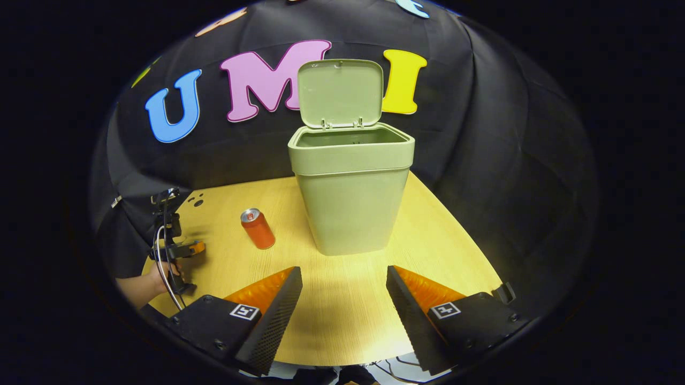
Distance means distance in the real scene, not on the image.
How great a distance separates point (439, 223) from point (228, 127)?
2.509 ft

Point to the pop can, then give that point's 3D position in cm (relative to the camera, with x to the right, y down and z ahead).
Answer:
(257, 229), at (-19.7, 8.2, 36.4)

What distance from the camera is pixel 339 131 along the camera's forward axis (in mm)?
368

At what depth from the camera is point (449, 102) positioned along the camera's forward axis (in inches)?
18.44

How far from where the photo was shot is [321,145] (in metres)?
0.388

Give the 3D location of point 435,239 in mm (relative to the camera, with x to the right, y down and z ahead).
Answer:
(249, 125, 396)

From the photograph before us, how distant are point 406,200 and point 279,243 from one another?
424mm

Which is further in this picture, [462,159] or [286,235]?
[462,159]

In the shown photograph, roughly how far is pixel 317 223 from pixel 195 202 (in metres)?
0.728

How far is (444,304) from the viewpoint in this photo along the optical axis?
0.213ft

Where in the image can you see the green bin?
(353, 203)

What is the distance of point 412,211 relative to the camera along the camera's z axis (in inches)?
19.70

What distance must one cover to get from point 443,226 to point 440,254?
11.6cm

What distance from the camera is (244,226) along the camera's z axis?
0.354 metres

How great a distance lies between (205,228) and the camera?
0.467m

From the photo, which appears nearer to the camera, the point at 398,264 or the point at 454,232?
the point at 398,264

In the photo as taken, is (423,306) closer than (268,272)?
Yes

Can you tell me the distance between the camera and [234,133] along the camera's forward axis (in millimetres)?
476

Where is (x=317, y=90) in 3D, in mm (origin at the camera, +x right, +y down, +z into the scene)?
(-54, -264, 302)
